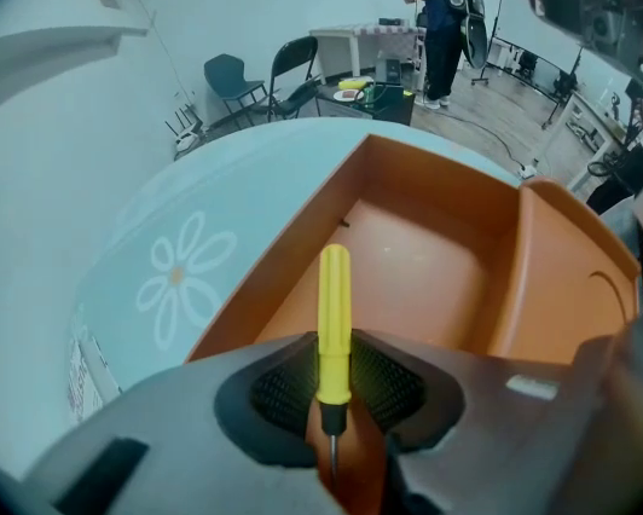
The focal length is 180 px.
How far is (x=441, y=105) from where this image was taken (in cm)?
134.1

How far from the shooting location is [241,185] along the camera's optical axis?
0.673 feet

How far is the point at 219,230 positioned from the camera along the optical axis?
0.599 feet

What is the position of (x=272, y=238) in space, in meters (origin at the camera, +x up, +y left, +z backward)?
(0.017, 0.046, -0.168)

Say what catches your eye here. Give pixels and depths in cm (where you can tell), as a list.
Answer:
- yellow handle (334, 327)
- box floor (420, 254): 13.6 cm

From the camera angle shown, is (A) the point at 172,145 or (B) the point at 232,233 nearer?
(B) the point at 232,233

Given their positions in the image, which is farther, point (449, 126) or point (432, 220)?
point (449, 126)

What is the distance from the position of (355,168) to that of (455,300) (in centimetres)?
13.1

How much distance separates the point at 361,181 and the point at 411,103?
1019 mm

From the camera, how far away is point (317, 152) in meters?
0.205

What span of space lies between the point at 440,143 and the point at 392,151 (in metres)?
0.129

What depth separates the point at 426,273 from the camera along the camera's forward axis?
130 mm

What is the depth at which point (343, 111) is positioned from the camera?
74.6 centimetres

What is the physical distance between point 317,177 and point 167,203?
23.7 cm

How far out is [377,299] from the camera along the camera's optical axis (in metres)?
0.131

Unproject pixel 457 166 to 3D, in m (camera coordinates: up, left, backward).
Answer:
(0.064, -0.097, -0.102)

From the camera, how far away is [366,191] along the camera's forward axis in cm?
16.5
